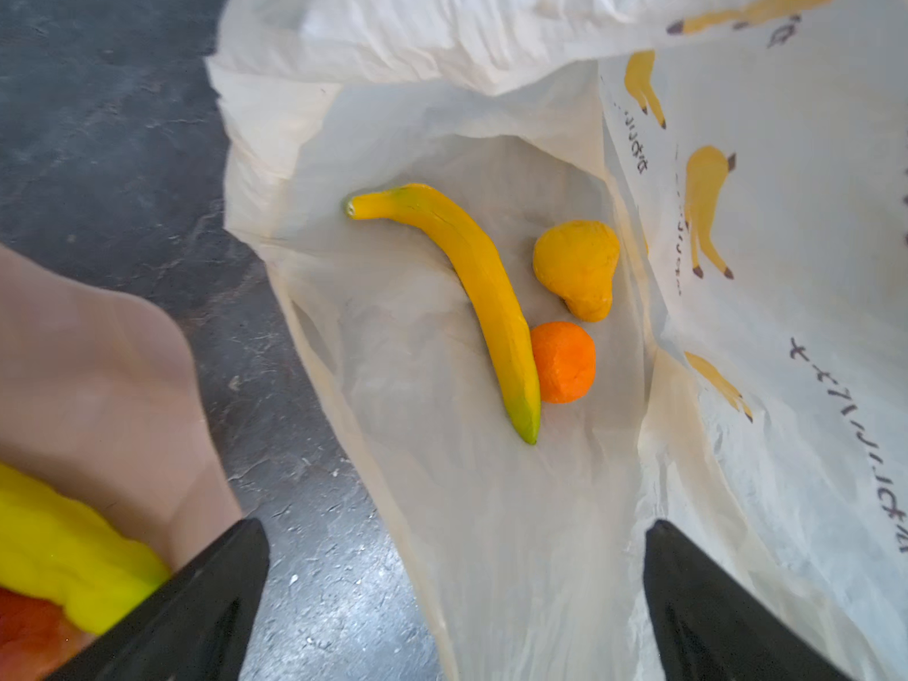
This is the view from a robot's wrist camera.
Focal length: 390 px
Input: In this photo, which way should my eyes move to go from the orange at pixel column 565, row 351 to the banana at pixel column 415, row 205, right or left?
Output: left
Input: Counting objects from the left edge of the photo, would the orange at pixel column 565, row 351 be counted before the banana?
Output: no
Input: If paint floods the photo upward from the bottom, does the banana stay clear of it longer than the orange at pixel column 565, row 351?
Output: yes
Input: Cropping slivers off the image's lower edge, which object is lost sooner, the orange at pixel column 565, row 351 or the banana?
Output: the orange
